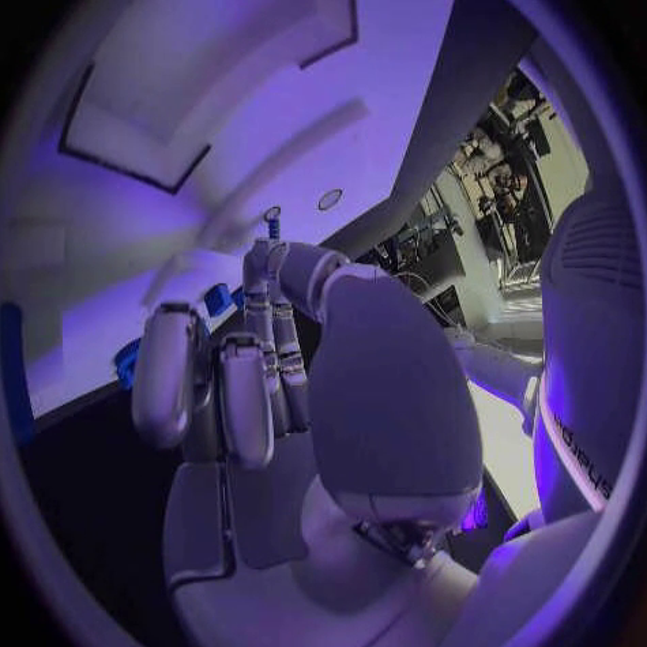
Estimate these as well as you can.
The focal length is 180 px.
Q1. Work out how far the point at x=345, y=233 is from the camera's viewpoint. Reply in plain English.
A1. It's about 10.6 inches away.

Q2. The point at x=194, y=210 to the point at x=199, y=278, how far? Reply in plain English.
A2. Around 2.4 inches, point to point.

Q3. Looking at this photo, what's the depth of the point at x=194, y=210? Reply in plain English.
A3. Around 2.8 inches.

Q4. How far apart, point to point, are the point at x=297, y=157 and the point at x=345, y=233? Reply in plain English.
A4. approx 8.0 inches

Q5. Along the viewing direction, how far away is the point at x=191, y=225? Reply in plain English.
A5. It's roughly 3.1 inches from the lens.

Q6. Quick one: depth of the point at x=233, y=282? Reply in plain English.
A6. Roughly 6.4 inches.

